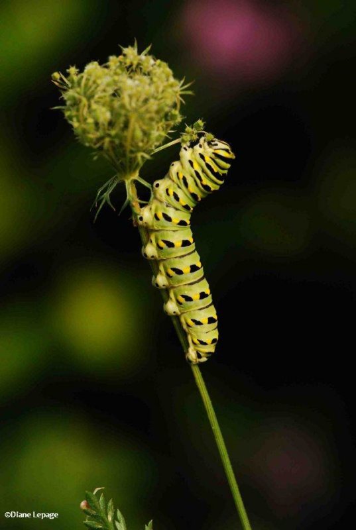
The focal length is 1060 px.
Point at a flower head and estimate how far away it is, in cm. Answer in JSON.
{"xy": [122, 106], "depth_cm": 18.3}
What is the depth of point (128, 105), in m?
0.182
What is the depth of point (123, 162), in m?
0.190
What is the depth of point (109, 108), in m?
0.183
